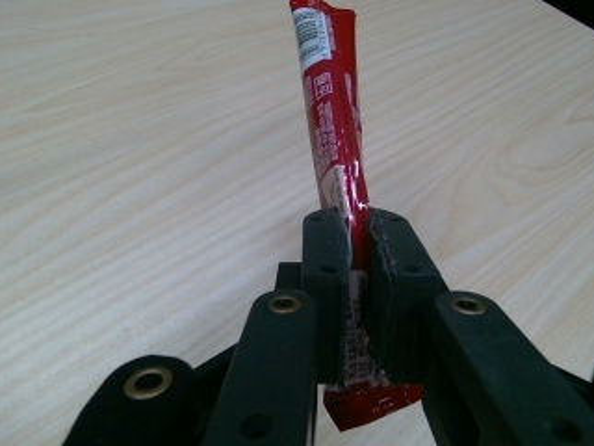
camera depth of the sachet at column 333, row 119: 114 mm.
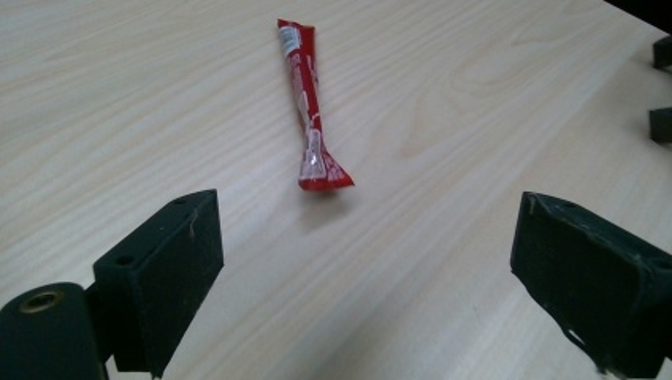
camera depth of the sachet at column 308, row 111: 194 mm.
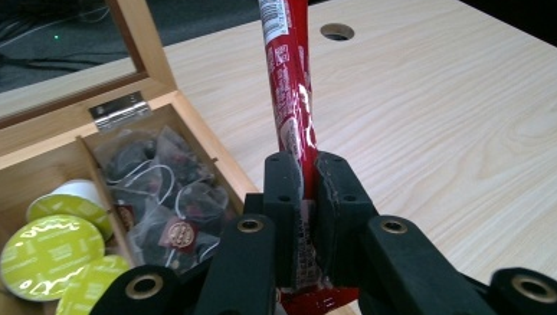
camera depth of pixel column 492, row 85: 392 mm.
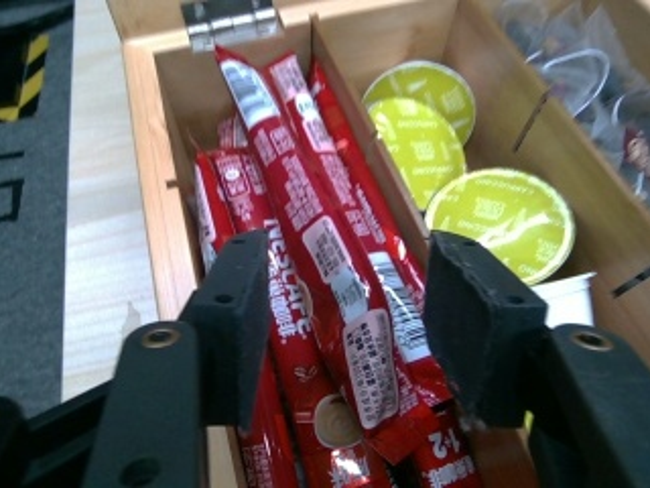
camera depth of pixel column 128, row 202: 227 mm.
